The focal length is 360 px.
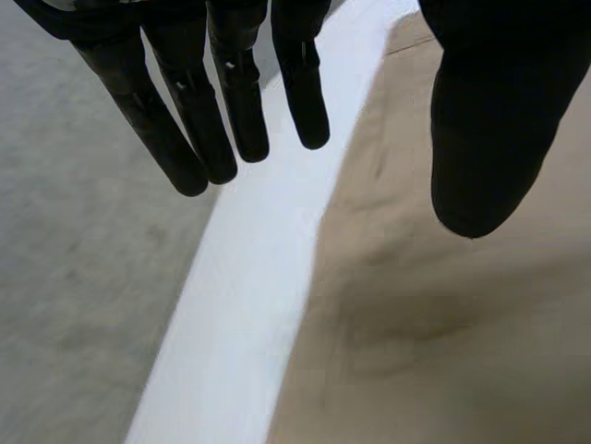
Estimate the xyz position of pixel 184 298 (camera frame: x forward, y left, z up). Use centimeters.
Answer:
(55.2, 17.1, -11.2)

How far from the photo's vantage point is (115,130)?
597mm

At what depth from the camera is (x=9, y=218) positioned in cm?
46.1

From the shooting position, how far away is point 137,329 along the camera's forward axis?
51.7 centimetres

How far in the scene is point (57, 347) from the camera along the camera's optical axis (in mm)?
451

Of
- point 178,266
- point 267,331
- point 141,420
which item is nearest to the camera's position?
point 267,331

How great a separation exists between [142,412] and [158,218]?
0.936ft

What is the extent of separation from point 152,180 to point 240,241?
233 millimetres

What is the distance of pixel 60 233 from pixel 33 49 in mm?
296

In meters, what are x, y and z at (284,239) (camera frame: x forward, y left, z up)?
(0.391, 0.012, -0.015)

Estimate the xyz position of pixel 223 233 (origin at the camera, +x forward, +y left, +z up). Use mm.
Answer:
(552, 110, -13)

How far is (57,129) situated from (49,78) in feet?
0.291

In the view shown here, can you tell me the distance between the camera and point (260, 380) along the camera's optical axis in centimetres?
30.4

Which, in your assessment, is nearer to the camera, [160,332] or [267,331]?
[267,331]

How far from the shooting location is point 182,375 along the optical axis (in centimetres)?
42.9

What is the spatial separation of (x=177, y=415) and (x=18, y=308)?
0.240 meters

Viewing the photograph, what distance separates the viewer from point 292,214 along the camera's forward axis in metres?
0.407

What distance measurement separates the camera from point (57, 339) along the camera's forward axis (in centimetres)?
45.3

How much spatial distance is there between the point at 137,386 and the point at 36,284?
0.614 feet

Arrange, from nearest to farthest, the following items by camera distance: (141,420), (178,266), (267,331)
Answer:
(267,331)
(141,420)
(178,266)

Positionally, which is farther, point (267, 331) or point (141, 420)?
point (141, 420)

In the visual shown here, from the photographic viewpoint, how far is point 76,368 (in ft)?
1.495

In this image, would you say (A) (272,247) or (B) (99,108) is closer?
(A) (272,247)
